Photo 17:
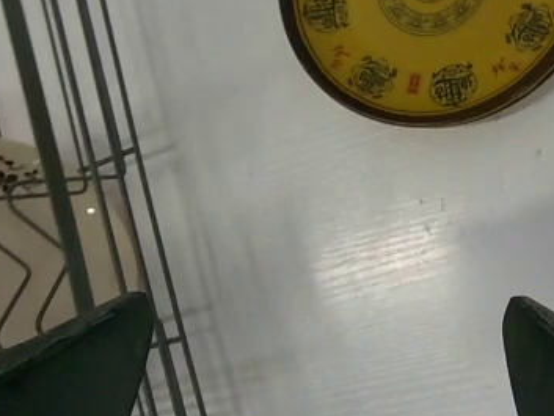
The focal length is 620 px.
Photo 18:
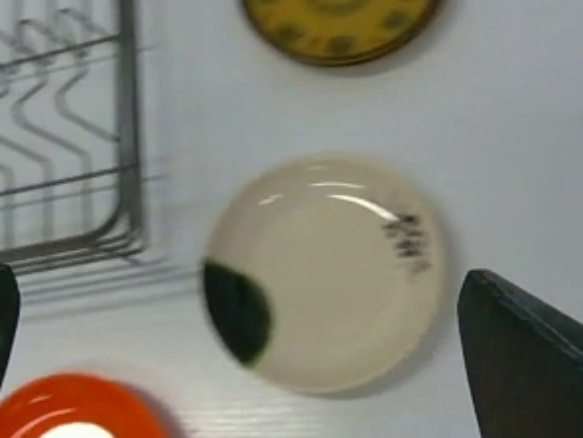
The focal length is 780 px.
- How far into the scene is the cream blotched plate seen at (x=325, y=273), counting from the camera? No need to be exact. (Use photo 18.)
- Approximately 20 in
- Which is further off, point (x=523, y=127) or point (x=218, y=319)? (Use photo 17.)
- Point (x=218, y=319)
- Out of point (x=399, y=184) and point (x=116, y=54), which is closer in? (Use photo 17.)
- Point (x=399, y=184)
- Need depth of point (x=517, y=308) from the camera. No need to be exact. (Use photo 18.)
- Approximately 5 in
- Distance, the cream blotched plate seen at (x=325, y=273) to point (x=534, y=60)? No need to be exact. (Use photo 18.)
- Approximately 8 in
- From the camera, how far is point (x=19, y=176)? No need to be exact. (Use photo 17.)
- Approximately 14 in
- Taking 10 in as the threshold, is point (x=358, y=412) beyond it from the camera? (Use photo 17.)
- Yes
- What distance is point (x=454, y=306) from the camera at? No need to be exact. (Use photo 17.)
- Approximately 12 in
